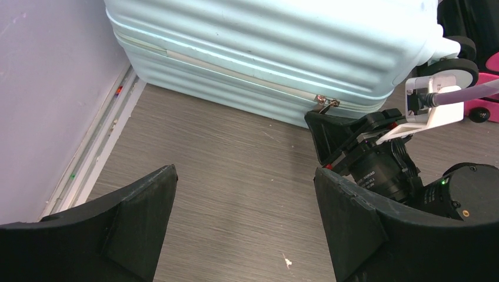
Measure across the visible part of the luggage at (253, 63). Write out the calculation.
True span ≈ 39.9 cm
Opposite edges: (131, 63), (424, 63)
Span in the image = 424 - 131 = 293 px
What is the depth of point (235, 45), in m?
0.304
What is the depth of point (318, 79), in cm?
31.9
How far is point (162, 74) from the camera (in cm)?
40.0
